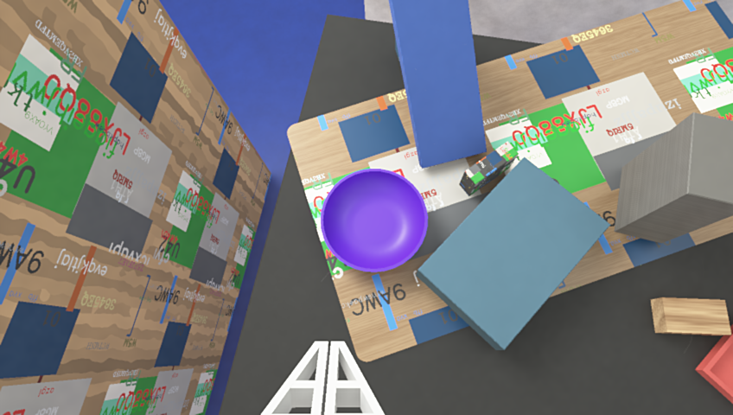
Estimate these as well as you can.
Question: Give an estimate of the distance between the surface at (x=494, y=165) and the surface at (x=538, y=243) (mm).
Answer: 90

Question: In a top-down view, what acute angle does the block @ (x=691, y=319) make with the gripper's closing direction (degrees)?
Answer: 3

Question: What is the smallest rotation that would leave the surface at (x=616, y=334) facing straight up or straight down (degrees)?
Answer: 0

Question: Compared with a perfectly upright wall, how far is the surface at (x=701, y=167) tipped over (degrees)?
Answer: 90

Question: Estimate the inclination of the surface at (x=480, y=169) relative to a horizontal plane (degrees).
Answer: 0

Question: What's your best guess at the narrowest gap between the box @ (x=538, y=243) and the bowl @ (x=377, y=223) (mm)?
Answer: 14

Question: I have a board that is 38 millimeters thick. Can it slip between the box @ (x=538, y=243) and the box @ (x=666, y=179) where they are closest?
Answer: no

